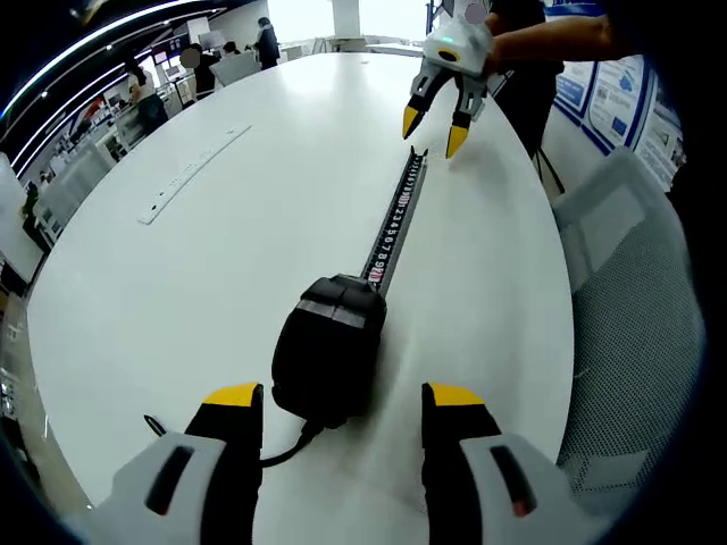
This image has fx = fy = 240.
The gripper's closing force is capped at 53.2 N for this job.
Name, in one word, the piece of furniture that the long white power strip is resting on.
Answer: Table
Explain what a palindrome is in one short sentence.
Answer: A palindrome is a word or phrase that reads the same forwards and backwards.
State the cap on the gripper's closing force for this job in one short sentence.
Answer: The closing force is capped at 53.2 N.
Camera-to-black tape measure case at <329, 340> range?
Answer: Roughly 3.9 inches.
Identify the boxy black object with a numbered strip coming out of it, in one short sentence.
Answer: It is a tape measure.
What's the depth of the spot at <392, 220> in this frame?
Answer: Roughly 9.2 inches.
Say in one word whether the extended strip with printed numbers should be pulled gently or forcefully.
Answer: Gently
How far back from the lens is the white counter at <228, 260>?
Answer: Roughly 8.7 inches.
